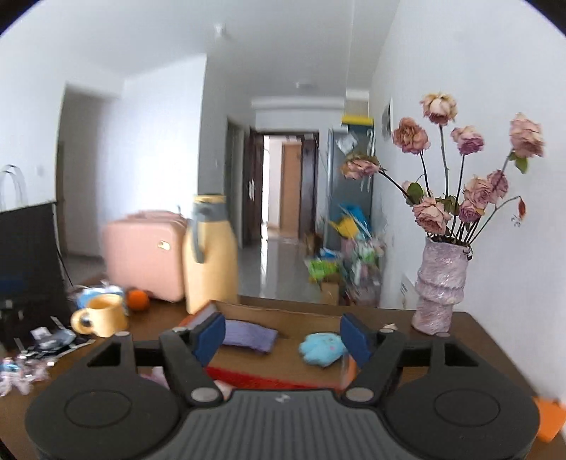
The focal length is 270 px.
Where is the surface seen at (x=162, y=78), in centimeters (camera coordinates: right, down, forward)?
(-154.6, -225.4, 255.8)

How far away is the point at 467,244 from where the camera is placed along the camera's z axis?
51.6cm

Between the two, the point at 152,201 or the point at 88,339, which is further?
the point at 152,201

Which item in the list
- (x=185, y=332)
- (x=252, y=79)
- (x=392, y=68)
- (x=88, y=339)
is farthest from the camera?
(x=252, y=79)

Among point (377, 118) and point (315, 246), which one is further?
point (315, 246)

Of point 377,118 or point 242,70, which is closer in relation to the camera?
point 377,118

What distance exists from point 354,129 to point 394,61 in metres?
1.305

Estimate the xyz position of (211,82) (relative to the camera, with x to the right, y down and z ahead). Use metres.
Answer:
(-0.903, -2.137, 2.685)

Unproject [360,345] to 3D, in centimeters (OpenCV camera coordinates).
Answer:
(3.4, 4.0, 10.9)

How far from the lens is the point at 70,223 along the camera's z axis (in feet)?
10.880

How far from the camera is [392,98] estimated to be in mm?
1819

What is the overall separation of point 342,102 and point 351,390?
15.949 feet

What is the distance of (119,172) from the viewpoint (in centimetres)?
296.4

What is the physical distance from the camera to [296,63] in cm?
272.2

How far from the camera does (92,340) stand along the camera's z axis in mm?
485

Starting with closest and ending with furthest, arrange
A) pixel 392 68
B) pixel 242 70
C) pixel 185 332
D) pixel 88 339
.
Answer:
pixel 185 332 < pixel 88 339 < pixel 392 68 < pixel 242 70

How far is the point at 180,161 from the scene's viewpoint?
279.3 cm

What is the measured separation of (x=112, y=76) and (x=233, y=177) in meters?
2.572

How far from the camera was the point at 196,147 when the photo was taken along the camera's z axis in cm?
272.9

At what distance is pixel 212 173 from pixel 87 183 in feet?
6.829

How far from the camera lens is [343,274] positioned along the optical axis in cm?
263.4

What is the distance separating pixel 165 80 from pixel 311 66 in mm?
1890

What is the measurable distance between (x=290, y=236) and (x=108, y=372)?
5204mm
